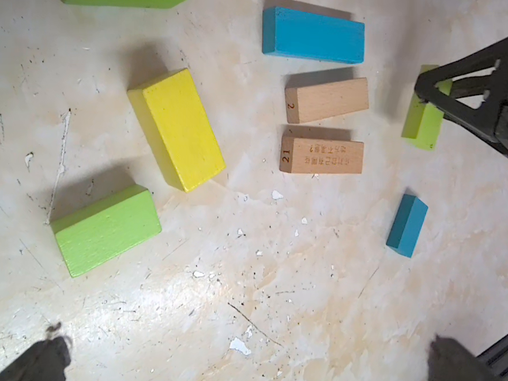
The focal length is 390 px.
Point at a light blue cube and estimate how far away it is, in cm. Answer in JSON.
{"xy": [414, 210], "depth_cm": 36.3}
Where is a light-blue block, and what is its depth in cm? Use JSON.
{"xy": [299, 34], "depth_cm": 27.0}
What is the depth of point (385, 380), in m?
0.378
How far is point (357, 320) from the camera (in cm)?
34.8
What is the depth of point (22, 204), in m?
0.199
